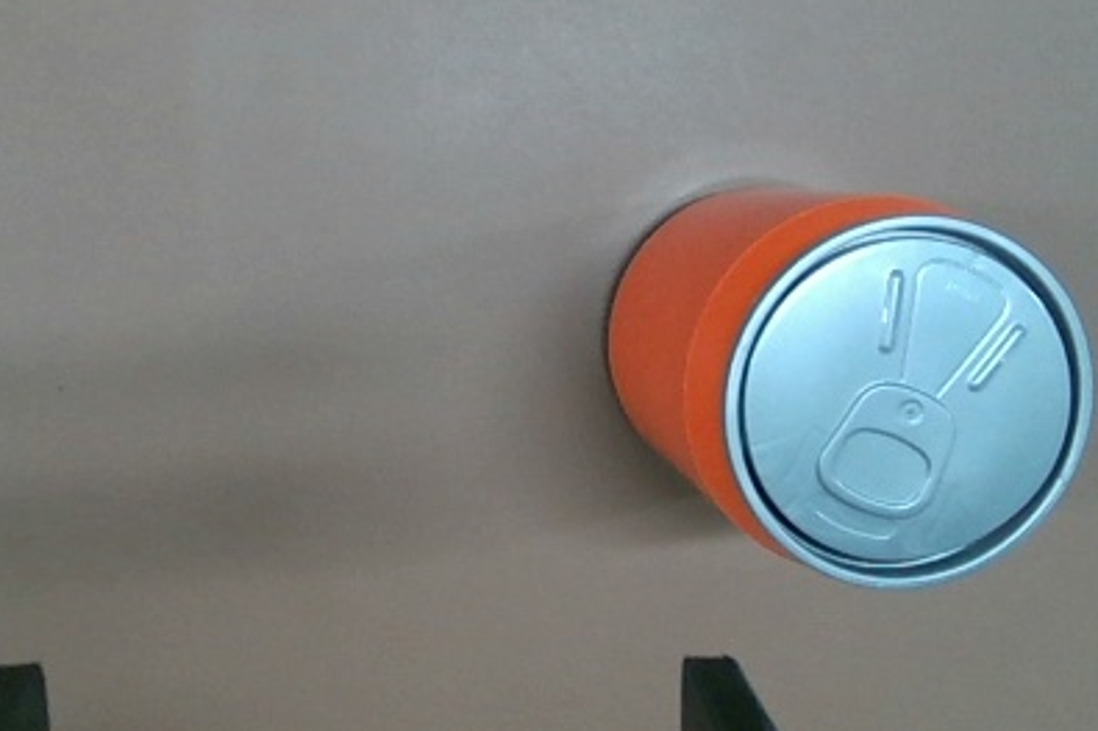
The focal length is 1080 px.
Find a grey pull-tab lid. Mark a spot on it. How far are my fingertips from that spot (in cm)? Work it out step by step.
Where the fingertips would meet: pixel (366, 676), depth: about 16.4 cm
Grey pull-tab lid: pixel (910, 379), depth: about 46.0 cm
Ahead = object depth - fingertip depth = 46.0 - 16.4 = 29.6 cm
Right of the fingertips: about 21.4 cm
Down from the fingertips: about -1.9 cm
Distance = sqrt(ahead^2 + right^2 + down^2) = sqrt(29.6^2 + 21.4^2 + (-1.9)^2) = 36.6 cm
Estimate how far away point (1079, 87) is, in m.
0.65
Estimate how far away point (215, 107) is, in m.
0.63
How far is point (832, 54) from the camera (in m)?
0.64
